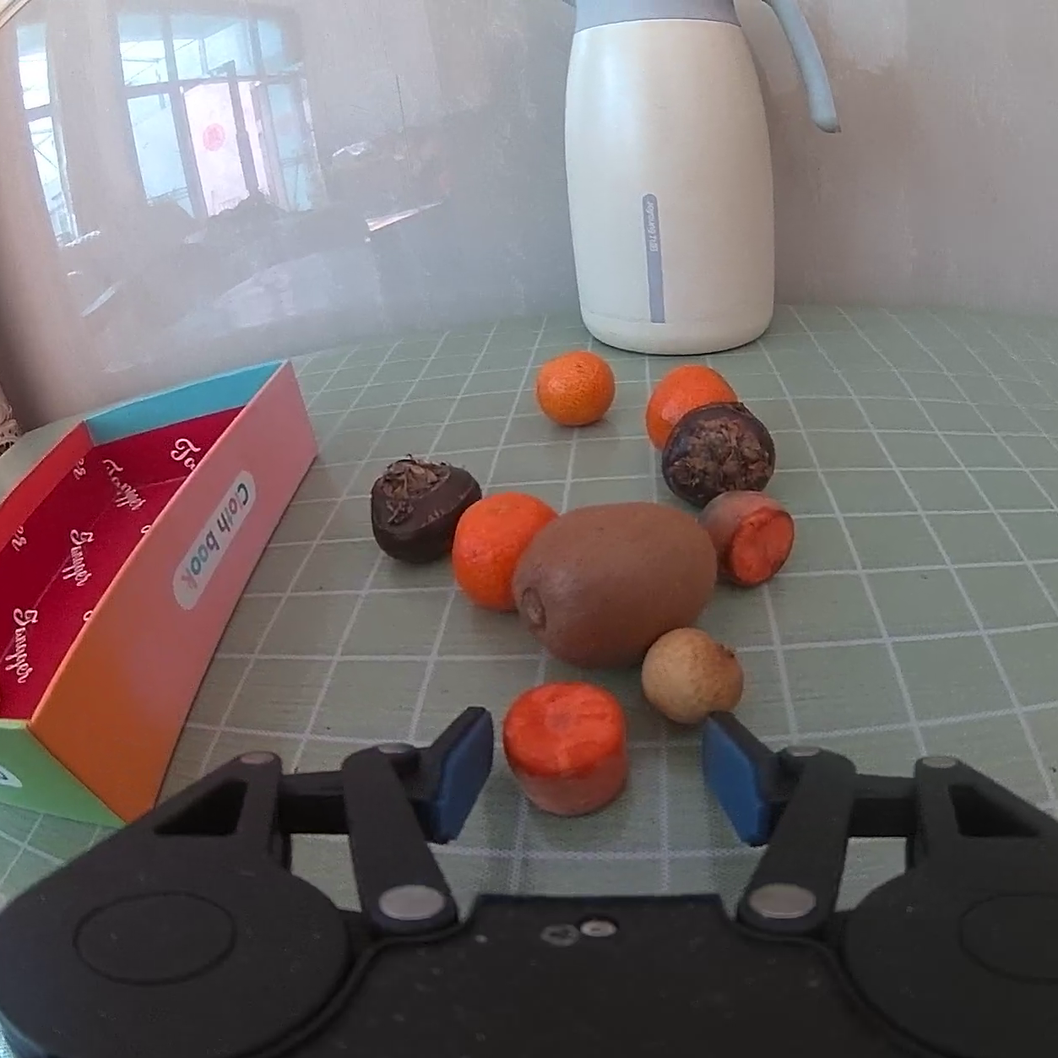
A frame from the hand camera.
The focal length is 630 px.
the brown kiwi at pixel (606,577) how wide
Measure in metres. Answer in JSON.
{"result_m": 0.06}
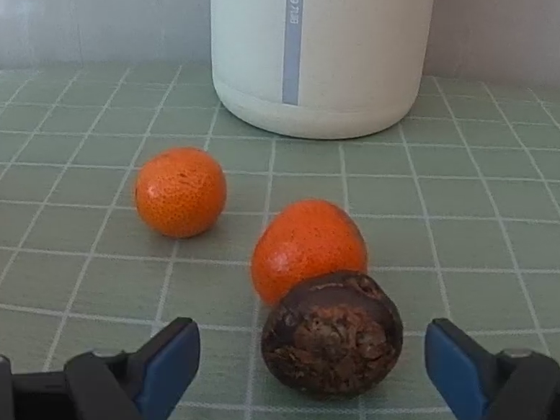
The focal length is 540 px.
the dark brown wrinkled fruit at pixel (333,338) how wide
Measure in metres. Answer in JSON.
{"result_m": 0.04}
